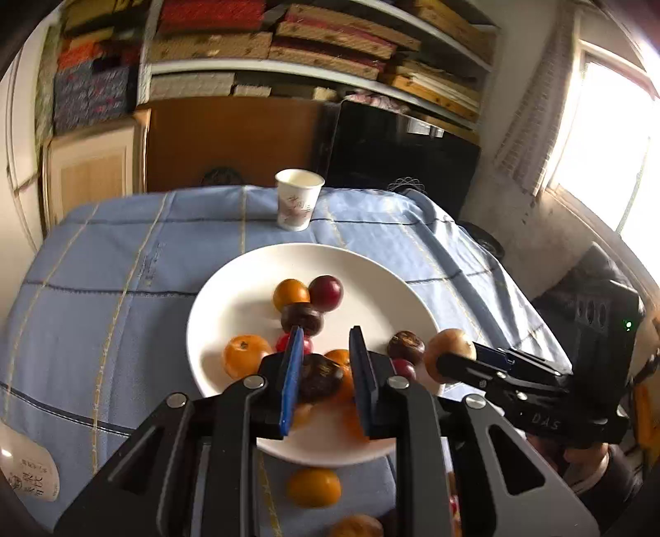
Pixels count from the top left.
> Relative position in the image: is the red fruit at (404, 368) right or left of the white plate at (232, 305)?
right
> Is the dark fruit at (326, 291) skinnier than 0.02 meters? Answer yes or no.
no
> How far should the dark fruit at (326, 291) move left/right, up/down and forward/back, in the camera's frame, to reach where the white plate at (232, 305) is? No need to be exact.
left by 0.10 meters, then down by 0.01 meters, then back by 0.01 meters
